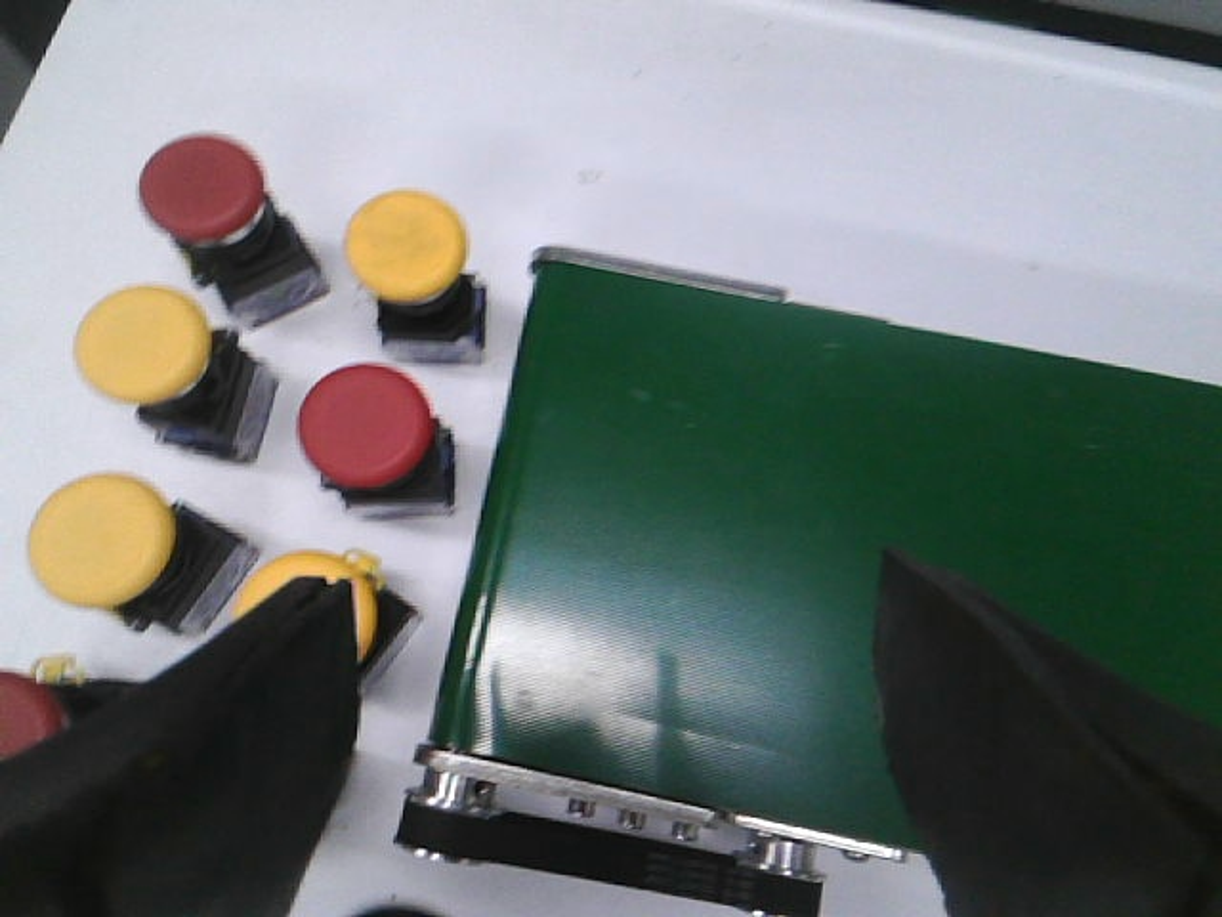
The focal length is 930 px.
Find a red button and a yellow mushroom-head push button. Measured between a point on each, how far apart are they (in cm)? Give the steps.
Red button: at (367, 419), depth ≈ 26.9 cm
Yellow mushroom-head push button: at (149, 352), depth ≈ 27.1 cm
Difference in the image plane ≈ 6.6 cm
Depth difference = 27.1 - 26.9 = 0.2 cm
Distance = sqrt(difference in the image plane^2 + depth difference^2) = sqrt(6.6^2 + 0.2^2) = 6.6 cm
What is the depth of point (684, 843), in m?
0.26
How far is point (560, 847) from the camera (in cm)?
24.9
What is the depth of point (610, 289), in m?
0.29
